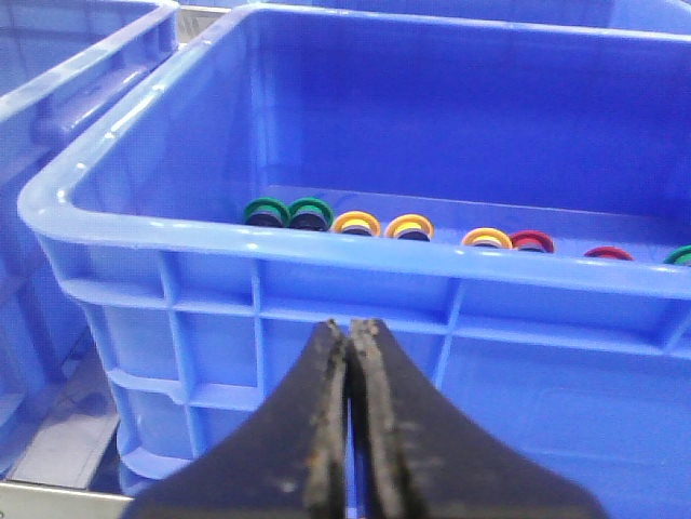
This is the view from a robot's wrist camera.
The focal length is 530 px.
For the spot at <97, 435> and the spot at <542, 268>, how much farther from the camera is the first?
4.2 in.

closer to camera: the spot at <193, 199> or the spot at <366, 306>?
The spot at <366, 306>.

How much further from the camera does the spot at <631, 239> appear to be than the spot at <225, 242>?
11.9 in.

